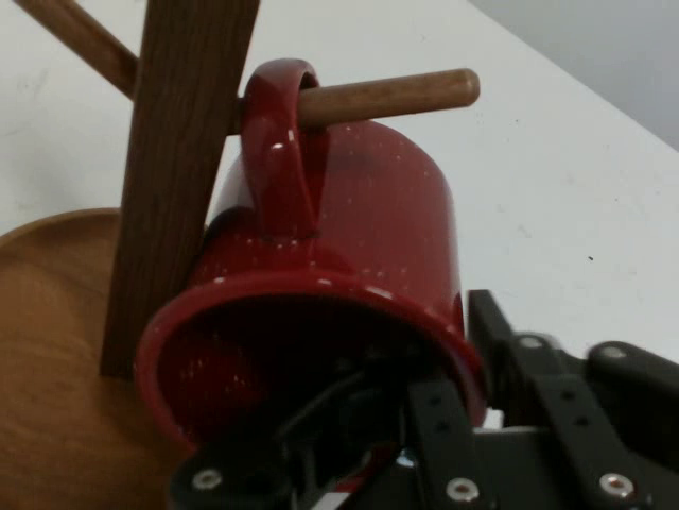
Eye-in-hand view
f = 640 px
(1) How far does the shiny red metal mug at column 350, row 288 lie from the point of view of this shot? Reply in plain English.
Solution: As far as I can tell, the shiny red metal mug at column 350, row 288 is 0.141 meters from the camera.
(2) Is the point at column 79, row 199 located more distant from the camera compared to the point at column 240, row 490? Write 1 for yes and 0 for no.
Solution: 1
